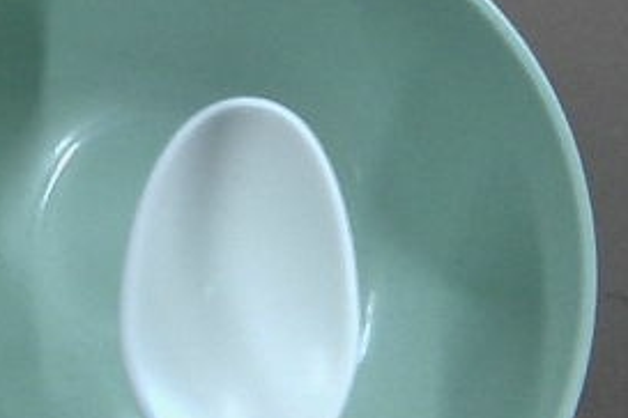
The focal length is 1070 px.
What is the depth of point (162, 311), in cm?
16.8
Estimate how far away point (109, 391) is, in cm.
21.9
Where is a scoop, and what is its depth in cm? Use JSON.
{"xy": [242, 302], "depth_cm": 16.9}
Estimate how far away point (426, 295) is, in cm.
22.0
